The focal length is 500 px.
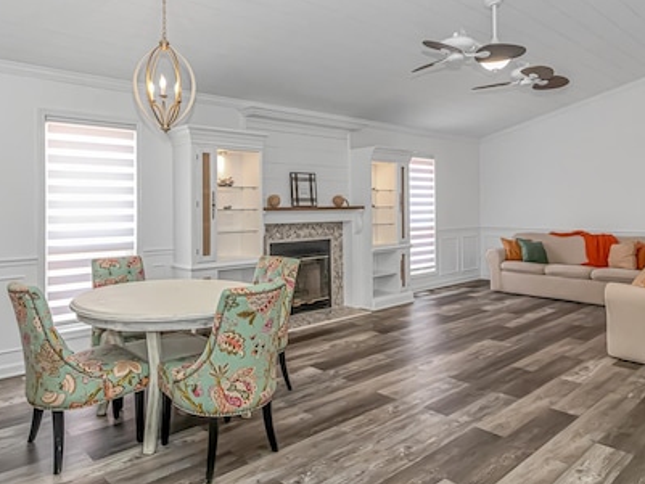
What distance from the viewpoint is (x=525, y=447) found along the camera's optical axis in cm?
308

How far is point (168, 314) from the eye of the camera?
2.69 m

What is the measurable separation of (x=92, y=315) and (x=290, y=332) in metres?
3.05

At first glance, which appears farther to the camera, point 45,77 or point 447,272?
point 447,272

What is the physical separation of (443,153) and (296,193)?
342 centimetres

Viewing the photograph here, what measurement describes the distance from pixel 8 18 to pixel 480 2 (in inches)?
143

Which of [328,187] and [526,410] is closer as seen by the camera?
[526,410]

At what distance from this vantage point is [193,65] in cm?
438

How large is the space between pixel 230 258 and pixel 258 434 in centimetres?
256

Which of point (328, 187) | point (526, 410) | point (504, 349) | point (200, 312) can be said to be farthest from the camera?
point (328, 187)

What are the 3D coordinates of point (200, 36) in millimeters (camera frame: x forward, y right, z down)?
(3905, -1000, -1680)

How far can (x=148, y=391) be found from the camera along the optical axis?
2863 millimetres

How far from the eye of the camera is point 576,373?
14.4 ft

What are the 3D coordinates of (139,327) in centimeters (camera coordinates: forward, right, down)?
(265, -99, 46)

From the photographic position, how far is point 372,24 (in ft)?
14.2

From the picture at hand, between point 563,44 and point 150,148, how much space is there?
177 inches

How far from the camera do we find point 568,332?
573 cm

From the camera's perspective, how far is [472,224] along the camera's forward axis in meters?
9.20

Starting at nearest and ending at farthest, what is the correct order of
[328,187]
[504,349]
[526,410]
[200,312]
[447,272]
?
[200,312], [526,410], [504,349], [328,187], [447,272]

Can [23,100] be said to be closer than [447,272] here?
Yes

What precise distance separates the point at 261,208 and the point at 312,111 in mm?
1590

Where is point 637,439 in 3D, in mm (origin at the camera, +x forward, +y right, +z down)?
(3234, 1820, 1142)

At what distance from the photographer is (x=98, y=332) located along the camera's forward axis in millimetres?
3458
